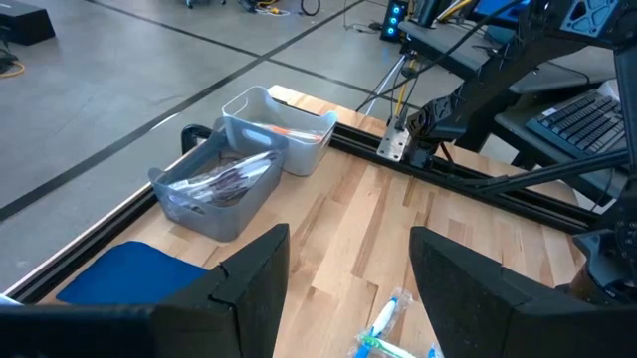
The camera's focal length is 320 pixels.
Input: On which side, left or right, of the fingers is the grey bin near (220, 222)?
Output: left
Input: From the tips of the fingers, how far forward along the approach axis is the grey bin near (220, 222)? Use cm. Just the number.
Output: 29
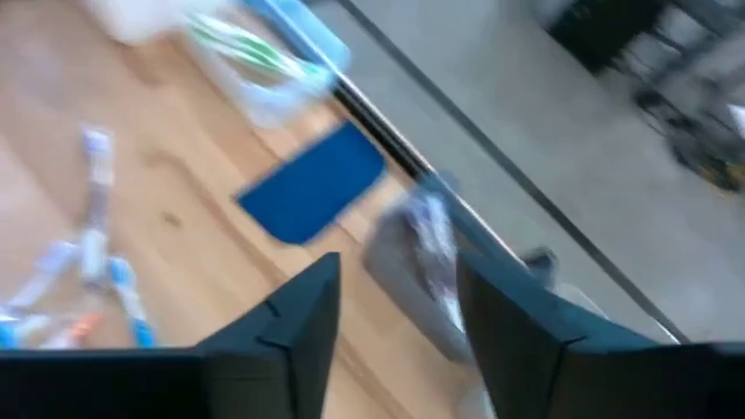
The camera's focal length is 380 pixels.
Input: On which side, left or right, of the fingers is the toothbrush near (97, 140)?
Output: left
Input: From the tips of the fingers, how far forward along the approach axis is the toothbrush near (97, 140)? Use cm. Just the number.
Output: 32
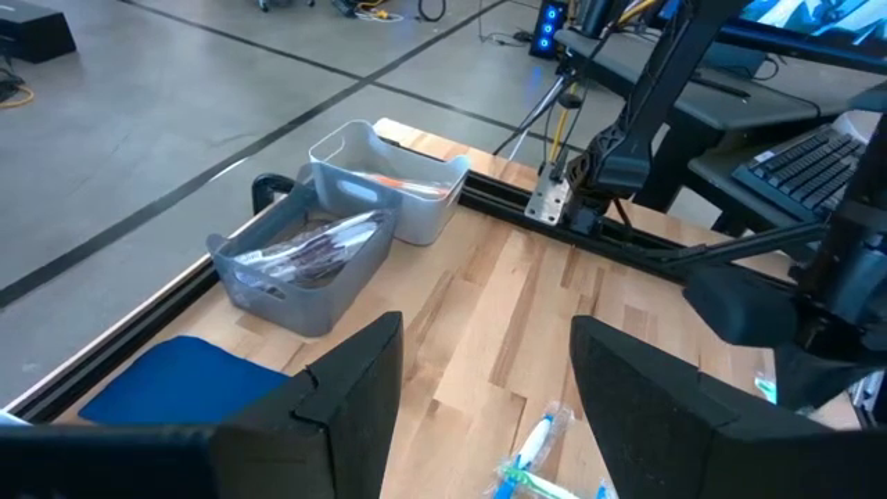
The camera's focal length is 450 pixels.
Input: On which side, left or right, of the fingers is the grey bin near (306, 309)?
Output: left
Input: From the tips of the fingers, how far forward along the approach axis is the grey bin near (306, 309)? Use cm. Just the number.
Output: 29
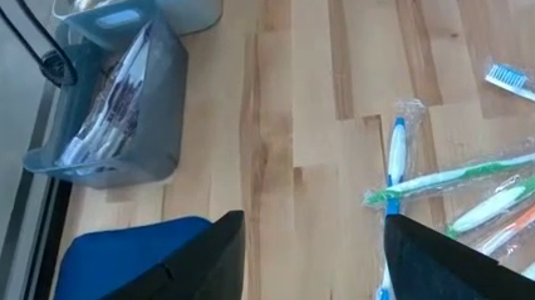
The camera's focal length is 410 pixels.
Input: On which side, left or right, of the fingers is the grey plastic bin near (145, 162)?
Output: left
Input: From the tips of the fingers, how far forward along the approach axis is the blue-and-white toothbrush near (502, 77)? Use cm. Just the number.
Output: 26
